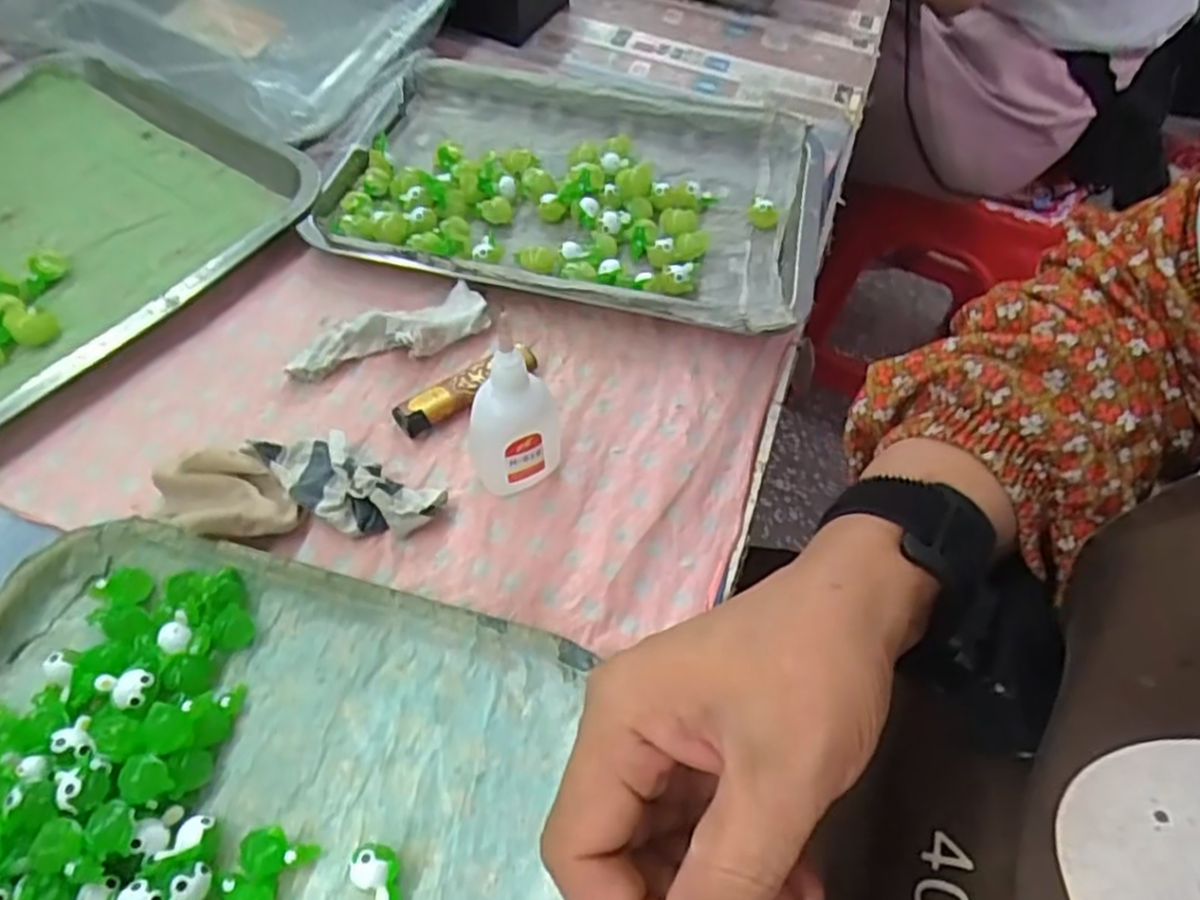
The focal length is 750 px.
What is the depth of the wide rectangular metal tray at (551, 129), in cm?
47.4
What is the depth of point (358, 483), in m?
0.343
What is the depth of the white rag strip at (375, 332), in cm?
40.7
